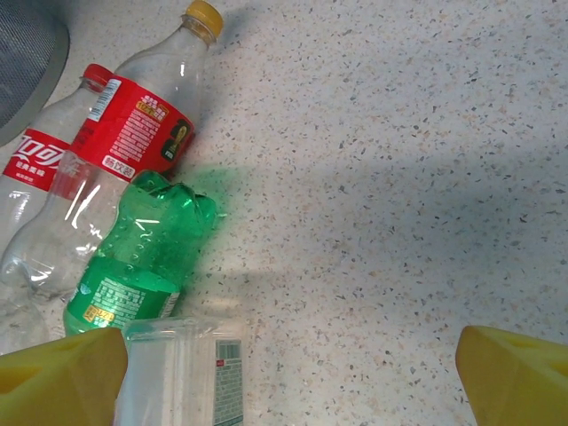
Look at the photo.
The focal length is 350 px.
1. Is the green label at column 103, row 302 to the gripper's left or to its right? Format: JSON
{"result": "left"}
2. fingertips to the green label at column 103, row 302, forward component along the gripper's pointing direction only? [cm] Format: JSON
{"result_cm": 9}
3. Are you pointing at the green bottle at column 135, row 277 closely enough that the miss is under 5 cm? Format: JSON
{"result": false}
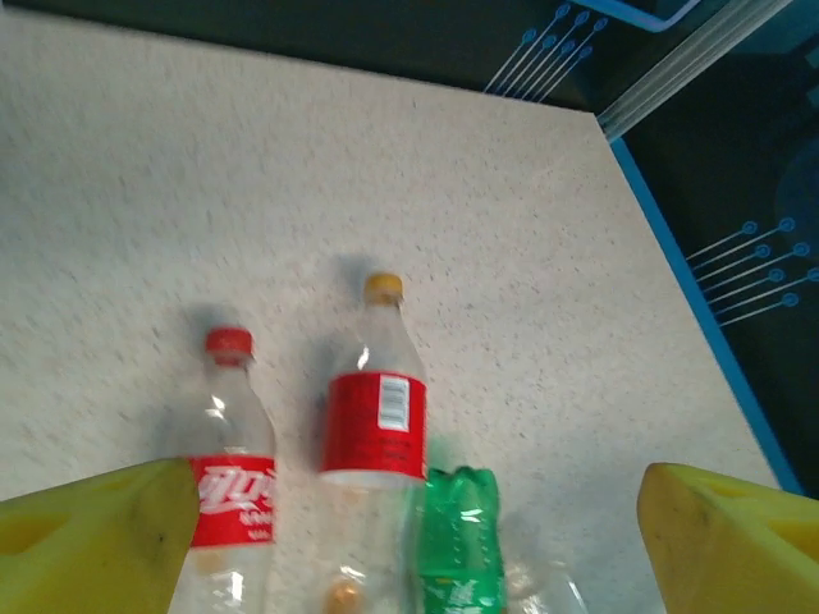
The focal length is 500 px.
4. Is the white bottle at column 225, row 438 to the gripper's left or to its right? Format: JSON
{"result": "left"}
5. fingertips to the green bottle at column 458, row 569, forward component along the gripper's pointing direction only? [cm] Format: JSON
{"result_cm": 14}
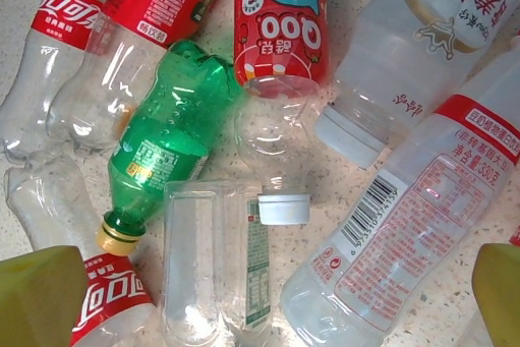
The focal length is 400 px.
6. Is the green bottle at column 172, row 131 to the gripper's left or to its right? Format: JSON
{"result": "left"}
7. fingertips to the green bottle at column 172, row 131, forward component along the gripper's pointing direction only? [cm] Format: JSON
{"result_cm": 16}
